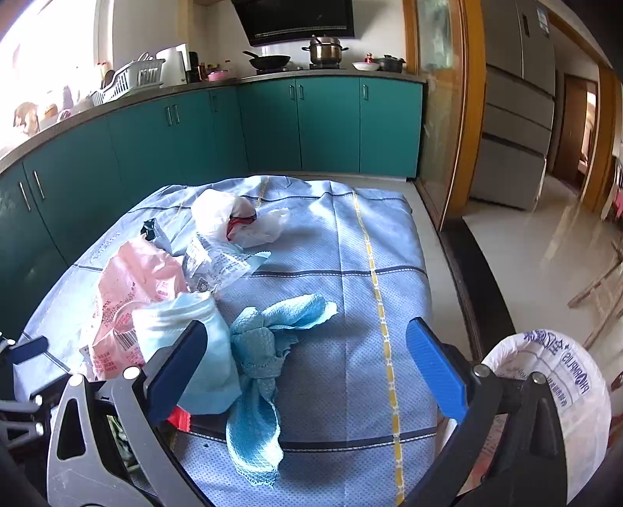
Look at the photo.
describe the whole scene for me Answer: It's a kitchen with green cabinets along a curved counter, with pots and a pan near the stove. In front is a surface covered in a blue quilted cloth, with crumpled plastic bags and light blue fabric items piled on it. A lined bin sits to the right, and a doorway opens to another area with a large grey fridge-like appliance.
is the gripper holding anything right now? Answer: No, the jaws are open and nothing is gripped between them.
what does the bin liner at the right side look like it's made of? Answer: It looks like thin white plastic with printed text on it.
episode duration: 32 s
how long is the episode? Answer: The episode is 32 s long.
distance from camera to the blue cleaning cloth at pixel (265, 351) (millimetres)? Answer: 153 millimeters
